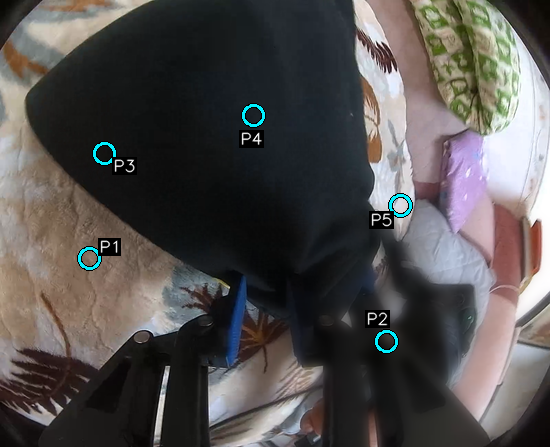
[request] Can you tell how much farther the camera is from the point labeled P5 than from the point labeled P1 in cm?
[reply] 31.0 cm
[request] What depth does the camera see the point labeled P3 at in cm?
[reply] 6.7 cm
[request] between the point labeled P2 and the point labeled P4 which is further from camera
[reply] the point labeled P4
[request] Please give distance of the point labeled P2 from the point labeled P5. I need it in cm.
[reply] 41.1 cm
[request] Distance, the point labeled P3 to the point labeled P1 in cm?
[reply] 4.7 cm
